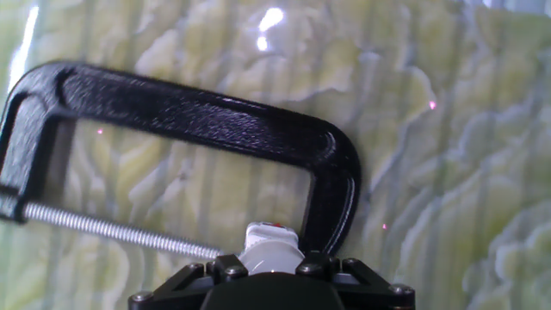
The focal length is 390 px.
Query: Let me know whether point x=286, y=145 is farther from the camera than 0.59 m.
Result: No
Query: Point x=89, y=237 — depth?
Result: 0.326 m from the camera.
Query: If I'm looking through this camera, how far away is point x=340, y=182?
Result: Approximately 0.322 m.
Query: Quick one: depth of point x=89, y=167?
Result: 0.326 m, roughly.
Query: Based on this photo, what's the distance between point x=286, y=145 and point x=50, y=91?
Result: Looks like 0.195 m.
